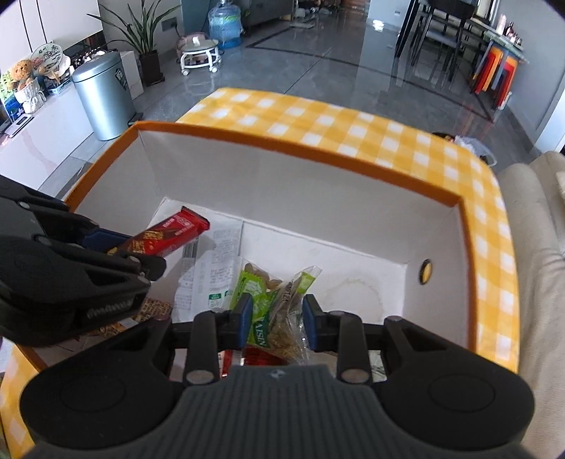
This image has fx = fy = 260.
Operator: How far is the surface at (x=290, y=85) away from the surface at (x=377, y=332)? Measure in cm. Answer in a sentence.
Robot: The surface at (x=377, y=332) lies at a distance from the surface at (x=290, y=85) of about 148 centimeters.
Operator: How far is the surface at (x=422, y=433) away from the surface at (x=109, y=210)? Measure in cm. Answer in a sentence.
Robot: The surface at (x=109, y=210) lies at a distance from the surface at (x=422, y=433) of about 25 centimeters.
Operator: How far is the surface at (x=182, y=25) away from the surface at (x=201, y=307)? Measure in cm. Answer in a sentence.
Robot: The surface at (x=201, y=307) lies at a distance from the surface at (x=182, y=25) of about 224 centimeters.
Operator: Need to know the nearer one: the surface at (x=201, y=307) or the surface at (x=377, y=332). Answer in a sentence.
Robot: Of the surface at (x=201, y=307) and the surface at (x=377, y=332), the one in front from the camera's view is the surface at (x=377, y=332).
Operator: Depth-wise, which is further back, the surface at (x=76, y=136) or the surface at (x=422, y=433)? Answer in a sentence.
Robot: Of the surface at (x=76, y=136) and the surface at (x=422, y=433), the one sitting further away is the surface at (x=76, y=136).
